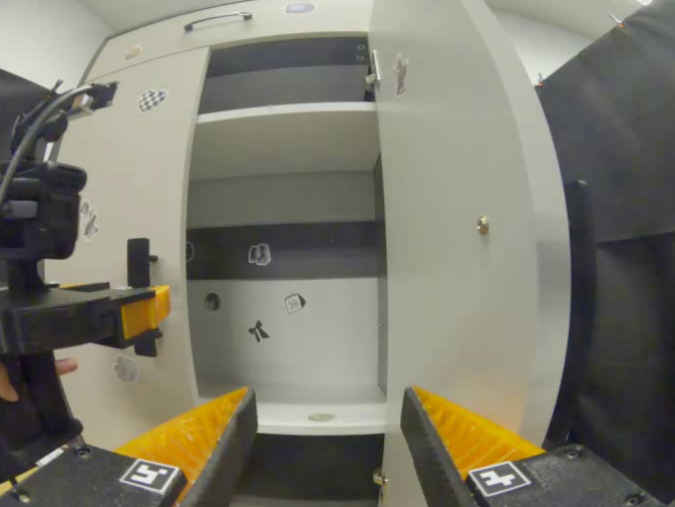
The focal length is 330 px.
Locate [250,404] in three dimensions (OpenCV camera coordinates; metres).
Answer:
(-0.041, 0.079, 0.131)

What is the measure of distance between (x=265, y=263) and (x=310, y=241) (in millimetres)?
94

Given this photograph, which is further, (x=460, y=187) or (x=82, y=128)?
(x=82, y=128)

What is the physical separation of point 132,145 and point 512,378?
0.438 metres

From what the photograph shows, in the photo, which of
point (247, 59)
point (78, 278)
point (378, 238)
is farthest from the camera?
point (378, 238)

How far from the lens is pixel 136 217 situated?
312mm

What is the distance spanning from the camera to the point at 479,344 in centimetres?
11.9

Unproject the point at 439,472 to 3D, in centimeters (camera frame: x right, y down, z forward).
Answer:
(3.3, 7.7, 7.5)

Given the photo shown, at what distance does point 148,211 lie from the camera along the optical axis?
0.313 metres

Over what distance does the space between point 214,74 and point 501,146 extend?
497 millimetres

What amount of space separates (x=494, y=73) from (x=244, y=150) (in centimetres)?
41.3

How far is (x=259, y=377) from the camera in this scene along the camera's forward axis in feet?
1.826

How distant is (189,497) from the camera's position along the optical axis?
54 mm

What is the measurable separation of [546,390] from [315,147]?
44.2cm

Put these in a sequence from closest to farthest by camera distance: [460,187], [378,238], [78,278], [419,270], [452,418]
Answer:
[452,418], [460,187], [419,270], [78,278], [378,238]

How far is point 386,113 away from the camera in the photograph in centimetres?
28.9

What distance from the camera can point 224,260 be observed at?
0.573 metres

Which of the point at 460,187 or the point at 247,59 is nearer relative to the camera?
the point at 460,187

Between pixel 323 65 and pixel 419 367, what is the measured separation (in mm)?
482

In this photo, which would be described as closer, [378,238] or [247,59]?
[247,59]

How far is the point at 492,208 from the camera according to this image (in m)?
0.110

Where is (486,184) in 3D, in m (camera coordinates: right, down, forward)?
(0.058, -0.031, 0.114)

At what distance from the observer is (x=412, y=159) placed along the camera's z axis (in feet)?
0.704
